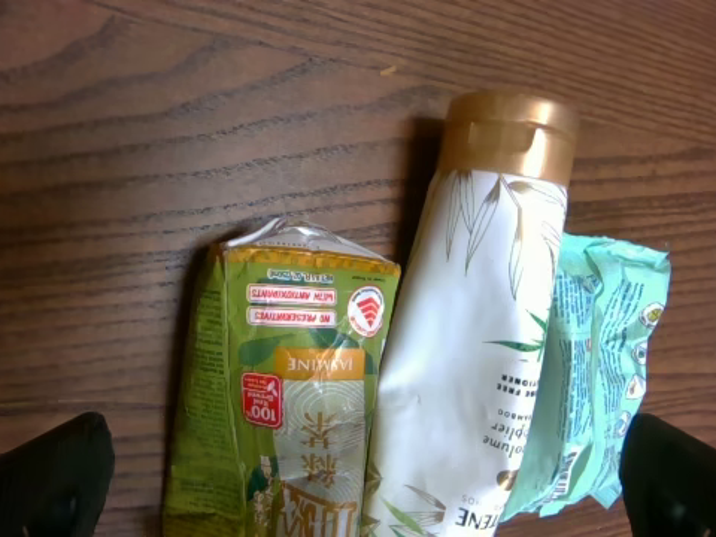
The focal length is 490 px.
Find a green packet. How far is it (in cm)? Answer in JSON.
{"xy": [613, 275], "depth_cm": 20.5}
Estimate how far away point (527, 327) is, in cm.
15.9
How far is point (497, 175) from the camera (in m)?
0.16
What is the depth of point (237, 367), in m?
0.13
